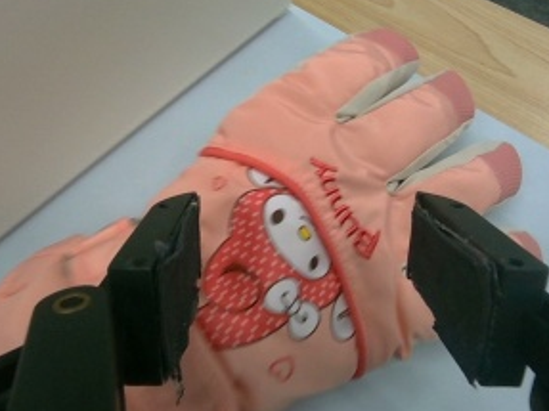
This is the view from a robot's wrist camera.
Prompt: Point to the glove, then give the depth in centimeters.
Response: (316, 249), 13.4 centimeters

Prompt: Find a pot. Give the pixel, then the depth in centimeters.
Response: pot not found

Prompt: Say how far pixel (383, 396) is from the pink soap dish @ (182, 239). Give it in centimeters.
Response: no pink soap dish in this image

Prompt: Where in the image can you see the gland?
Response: gland not visible

